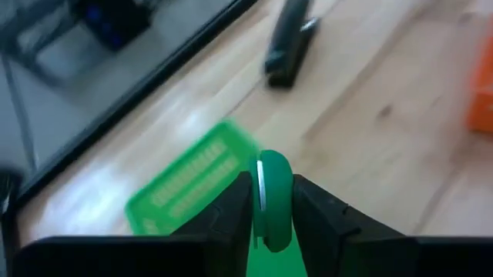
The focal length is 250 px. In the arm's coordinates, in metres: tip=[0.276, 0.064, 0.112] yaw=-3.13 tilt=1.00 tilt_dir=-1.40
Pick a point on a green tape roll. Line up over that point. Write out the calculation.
Green tape roll: pixel (271, 201)
Going straight down, the gripper lands at: (271, 183)
Gap right in the picture: about 0.002 m
Gap up in the picture: about -0.014 m
Picture right, in the arm's axes = (cos(yaw), sin(yaw)) = (cos(-3.13), sin(-3.13)) = (-1.000, -0.012)
Picture up, in the arm's axes = (-sin(yaw), cos(yaw)) = (0.012, -1.000)
Move = gap right * picture right + gap up * picture up = 0.002 * (-1.000, -0.012) + (-0.014) * (0.012, -1.000) = (-0.002, 0.014) m
New position = tip + move = (0.276, 0.064) + (-0.002, 0.014) = (0.274, 0.078) m
Length of the move = sqrt((-0.002)^2 + 0.014^2) = 0.014 m
Already lined up (within 0.02 m)? 0.014 < 0.02, so yes
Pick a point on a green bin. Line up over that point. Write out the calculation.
Green bin: pixel (192, 185)
Going straight down, the gripper lands at: (271, 183)
Gap right in the picture: about -0.095 m
Gap up in the picture: about 0.061 m
Picture right, in the arm's axes = (cos(yaw), sin(yaw)) = (cos(-3.13), sin(-3.13)) = (-1.000, -0.012)
Picture up, in the arm's axes = (-sin(yaw), cos(yaw)) = (0.012, -1.000)
Move = gap right * picture right + gap up * picture up = -0.095 * (-1.000, -0.012) + 0.061 * (0.012, -1.000) = (0.096, -0.060) m
New position = tip + move = (0.276, 0.064) + (0.096, -0.060) = (0.372, 0.004) m
Length of the move = sqrt(0.096^2 + (-0.060)^2) = 0.113 m
Already lined up (within 0.02 m)? 0.113 >= 0.02, so no
